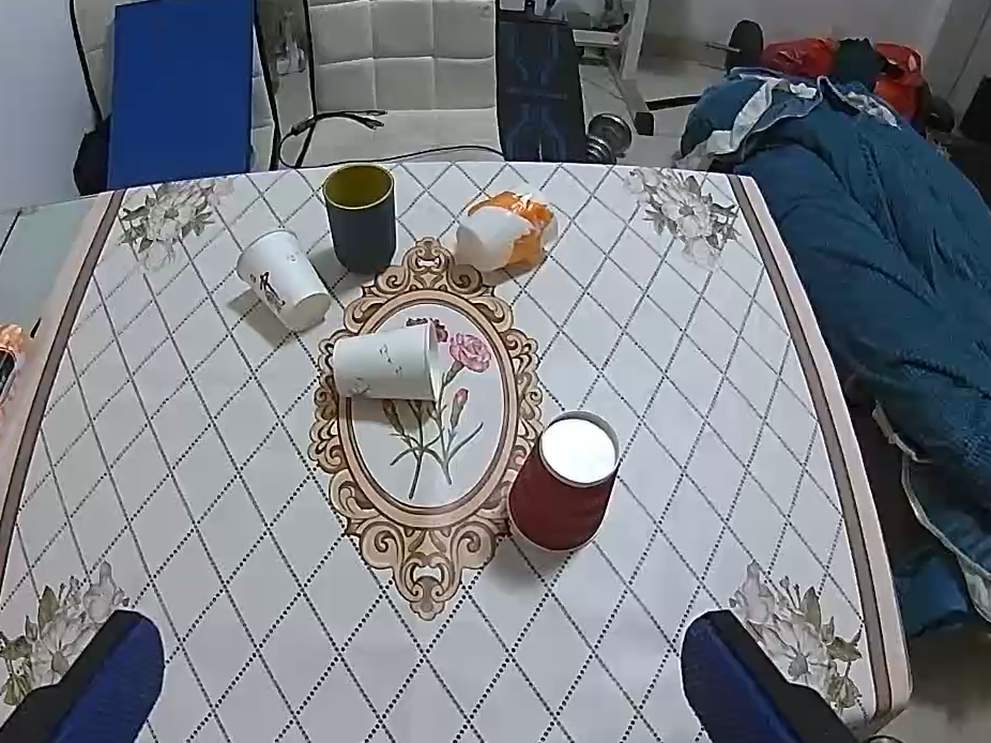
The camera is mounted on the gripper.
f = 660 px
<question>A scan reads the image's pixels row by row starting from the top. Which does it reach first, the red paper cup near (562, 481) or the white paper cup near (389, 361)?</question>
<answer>the white paper cup</answer>
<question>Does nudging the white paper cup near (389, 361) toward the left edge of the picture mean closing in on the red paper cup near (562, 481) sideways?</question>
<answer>no</answer>
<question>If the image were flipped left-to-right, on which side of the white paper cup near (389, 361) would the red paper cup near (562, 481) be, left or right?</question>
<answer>left</answer>
